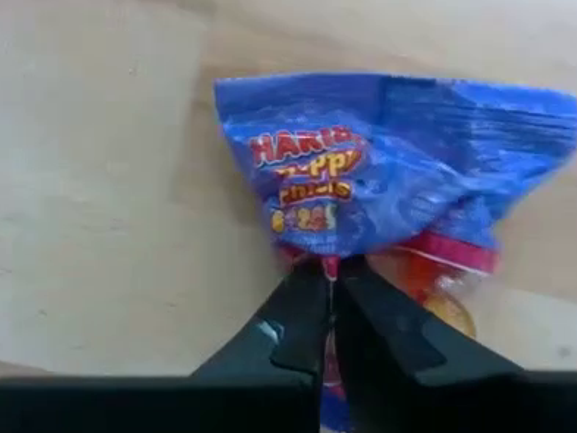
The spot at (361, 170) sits 9.6 cm from the camera.
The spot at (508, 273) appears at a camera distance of 11.2 cm.
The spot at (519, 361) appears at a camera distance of 11.5 cm.
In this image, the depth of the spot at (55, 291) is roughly 10.7 cm.
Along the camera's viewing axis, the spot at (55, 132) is 10.2 cm out.
